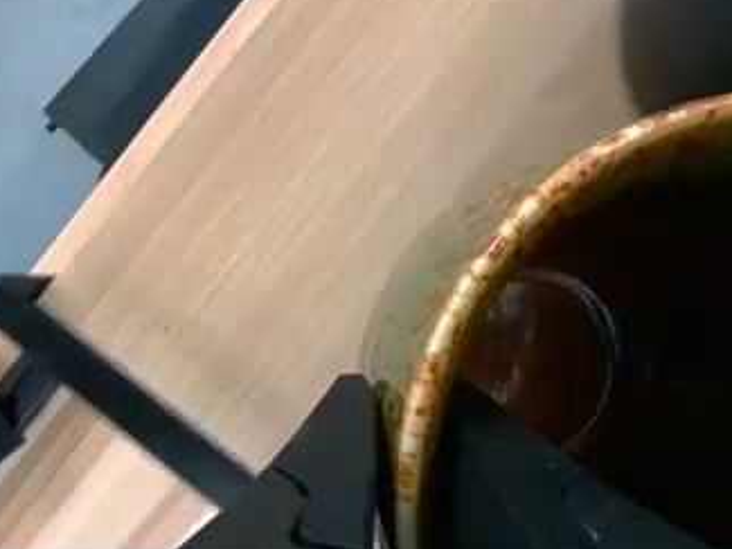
Prompt: In this picture, how far from the camera is the spot at (x=282, y=151)? No need to be exact.
Response: ~21 cm

Prompt: Let me know the depth of the spot at (x=25, y=106). No need to be exact.
Response: ~116 cm

Prompt: Calculate the distance from the spot at (x=350, y=298) to the spot at (x=282, y=151). No need to be exact.
Response: ~5 cm

Prompt: Can you tell how far the spot at (x=16, y=545) is from the camera? No need to be exact.
Response: ~35 cm

Prompt: what is distance between the spot at (x=370, y=417) and the spot at (x=16, y=545)
No need to be exact.
Response: ~34 cm

Prompt: Which is nearest the camera out of the spot at (x=595, y=500) and the spot at (x=350, y=298)?
Response: the spot at (x=595, y=500)

Prompt: Work out how far the spot at (x=370, y=417) is from the camera's viewpoint. No need to be exact.
Response: ~9 cm

